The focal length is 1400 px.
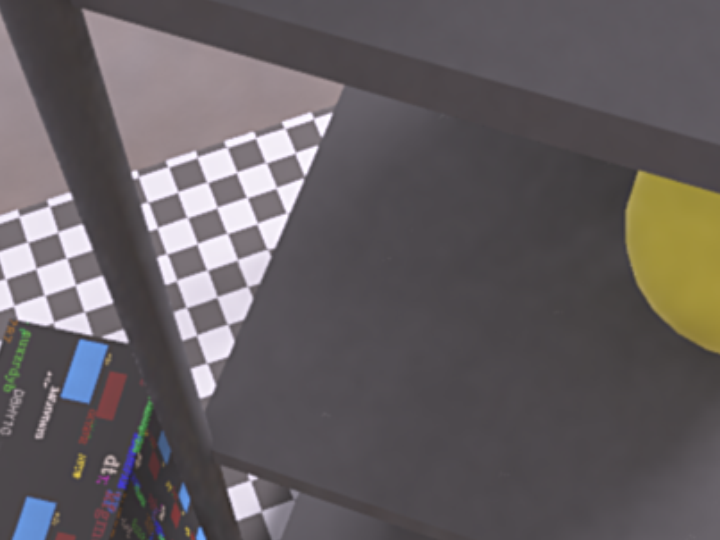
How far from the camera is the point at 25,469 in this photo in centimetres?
47.2

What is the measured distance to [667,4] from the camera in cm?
22.4

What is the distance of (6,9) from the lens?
23.6 centimetres

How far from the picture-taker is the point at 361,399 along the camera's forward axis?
0.445 m

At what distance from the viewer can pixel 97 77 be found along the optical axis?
0.261 meters
